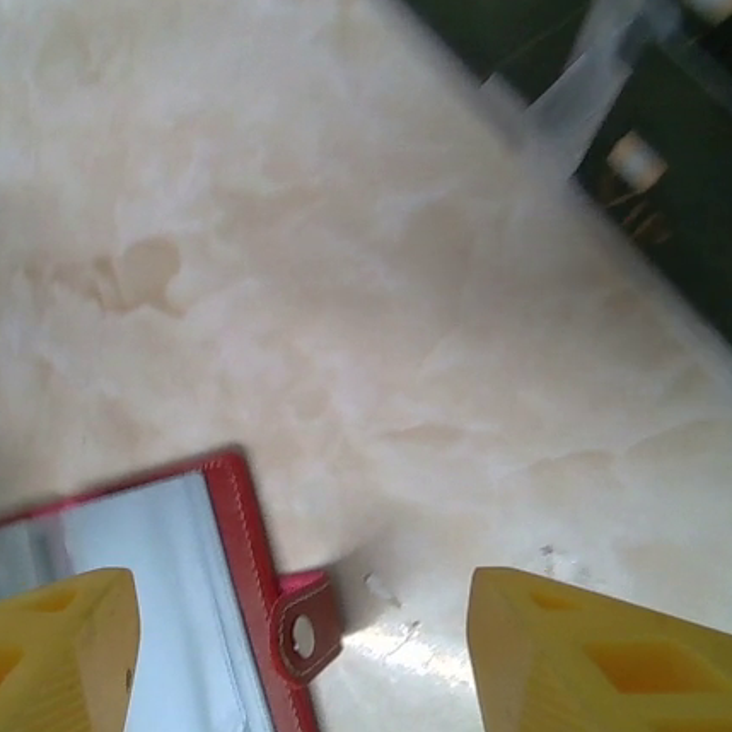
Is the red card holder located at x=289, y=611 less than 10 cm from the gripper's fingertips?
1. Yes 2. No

1.

